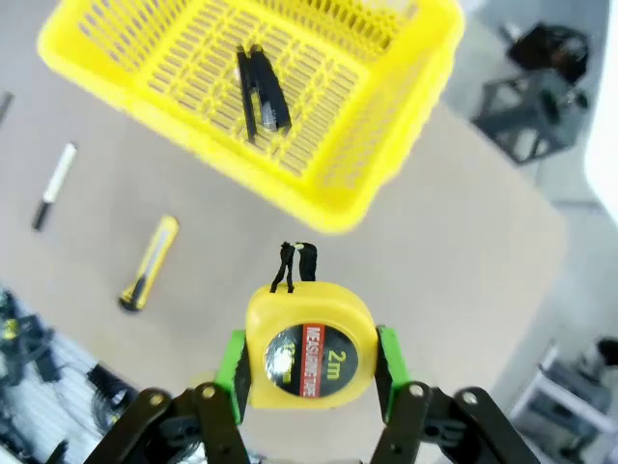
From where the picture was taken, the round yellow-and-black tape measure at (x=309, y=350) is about 13 cm away.
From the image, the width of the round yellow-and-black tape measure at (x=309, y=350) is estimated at 5 cm.
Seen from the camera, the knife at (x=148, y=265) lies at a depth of 43 cm.
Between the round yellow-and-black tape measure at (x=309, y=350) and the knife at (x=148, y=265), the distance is 37 cm.
